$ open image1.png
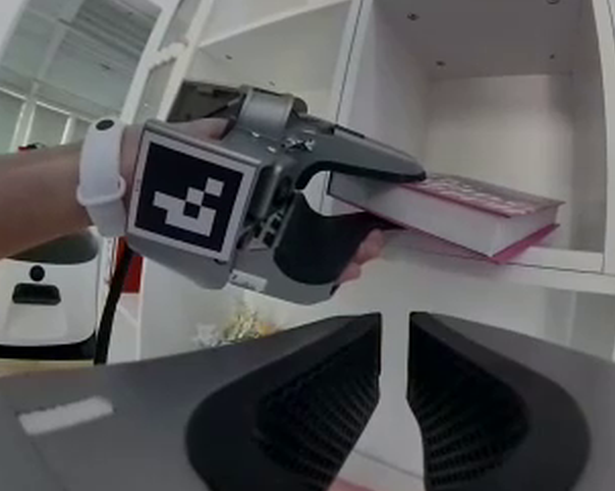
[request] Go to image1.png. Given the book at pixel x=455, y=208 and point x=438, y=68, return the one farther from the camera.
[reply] Point x=438, y=68
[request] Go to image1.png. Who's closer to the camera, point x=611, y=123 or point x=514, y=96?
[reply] Point x=611, y=123
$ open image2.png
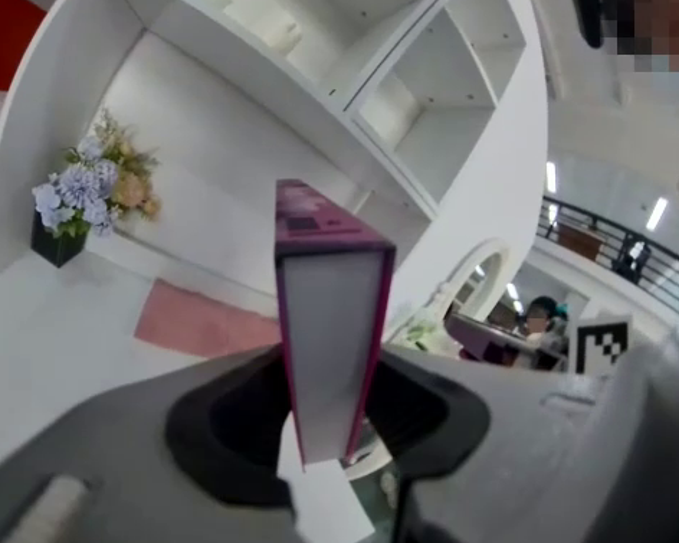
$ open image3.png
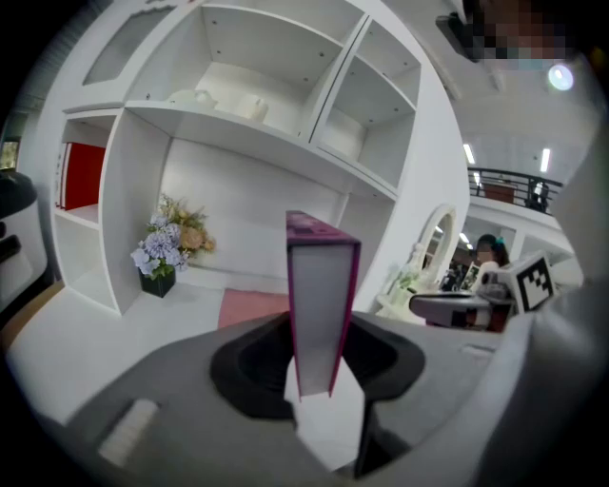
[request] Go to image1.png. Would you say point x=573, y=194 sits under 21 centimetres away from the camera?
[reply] No
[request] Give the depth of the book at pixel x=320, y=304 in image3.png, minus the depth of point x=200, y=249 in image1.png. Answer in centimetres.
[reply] -8.3 centimetres
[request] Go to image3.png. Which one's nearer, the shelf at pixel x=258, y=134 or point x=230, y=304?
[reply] The shelf at pixel x=258, y=134
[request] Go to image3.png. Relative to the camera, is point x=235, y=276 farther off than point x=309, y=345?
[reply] Yes
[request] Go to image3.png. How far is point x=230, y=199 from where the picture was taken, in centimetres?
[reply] 42.8 centimetres
